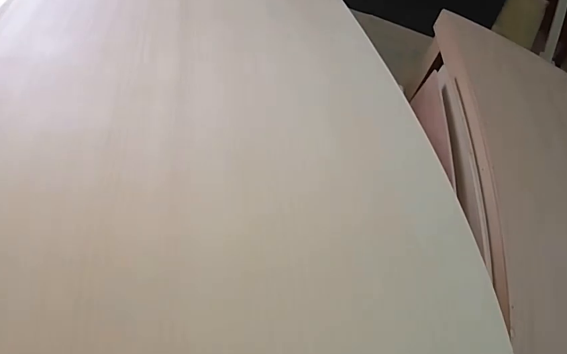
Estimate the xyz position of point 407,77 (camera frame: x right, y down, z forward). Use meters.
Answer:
(0.699, -0.548, 2.170)

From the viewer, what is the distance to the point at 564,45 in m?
2.752

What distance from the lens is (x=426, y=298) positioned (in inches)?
25.73

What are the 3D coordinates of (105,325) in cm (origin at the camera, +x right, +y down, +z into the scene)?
(-25.1, 21.5, 52.6)

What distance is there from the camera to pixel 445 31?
1553 mm

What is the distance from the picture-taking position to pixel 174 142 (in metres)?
0.774

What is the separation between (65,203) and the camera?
0.637 meters

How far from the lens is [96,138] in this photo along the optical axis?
748mm

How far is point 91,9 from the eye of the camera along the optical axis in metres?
1.097

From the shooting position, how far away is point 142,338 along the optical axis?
0.527 m

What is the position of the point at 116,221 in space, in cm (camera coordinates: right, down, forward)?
(-27.4, 7.3, 63.8)

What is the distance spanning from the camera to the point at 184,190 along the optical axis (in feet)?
2.306
